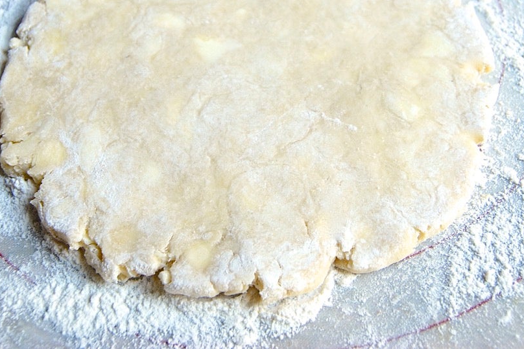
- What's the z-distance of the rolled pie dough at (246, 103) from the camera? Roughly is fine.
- 35 cm
